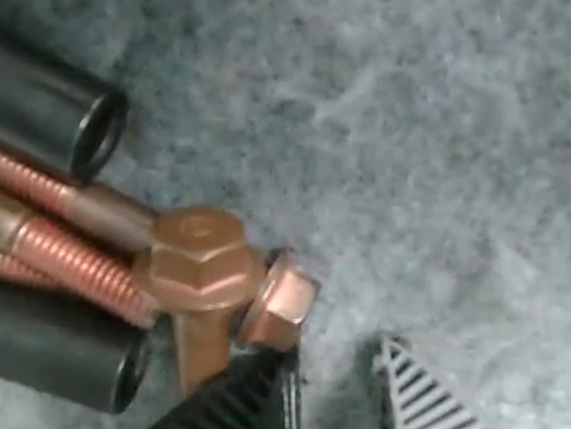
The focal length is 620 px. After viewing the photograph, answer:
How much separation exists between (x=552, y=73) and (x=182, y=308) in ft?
0.22

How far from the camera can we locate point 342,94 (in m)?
0.10

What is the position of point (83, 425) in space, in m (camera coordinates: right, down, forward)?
(-0.043, 0.045, 0.132)

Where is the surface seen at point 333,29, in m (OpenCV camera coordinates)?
(0.008, -0.029, 0.100)

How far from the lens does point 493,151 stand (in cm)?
10.1

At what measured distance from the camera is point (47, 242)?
0.11m

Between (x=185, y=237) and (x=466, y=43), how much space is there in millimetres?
52

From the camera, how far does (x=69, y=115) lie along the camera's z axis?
0.320 ft

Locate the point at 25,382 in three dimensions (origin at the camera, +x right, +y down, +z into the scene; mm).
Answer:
(-48, 31, 116)

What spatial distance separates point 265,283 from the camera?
10.3 centimetres

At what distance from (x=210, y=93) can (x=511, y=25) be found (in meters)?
0.05

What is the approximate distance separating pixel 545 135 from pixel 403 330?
0.137ft

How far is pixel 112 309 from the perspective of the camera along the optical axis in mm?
108

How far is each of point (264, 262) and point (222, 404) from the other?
2.5 cm

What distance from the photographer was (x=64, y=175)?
10.3 centimetres

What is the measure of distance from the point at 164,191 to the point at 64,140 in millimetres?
21

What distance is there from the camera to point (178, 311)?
0.316ft

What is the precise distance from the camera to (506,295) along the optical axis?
0.11 meters
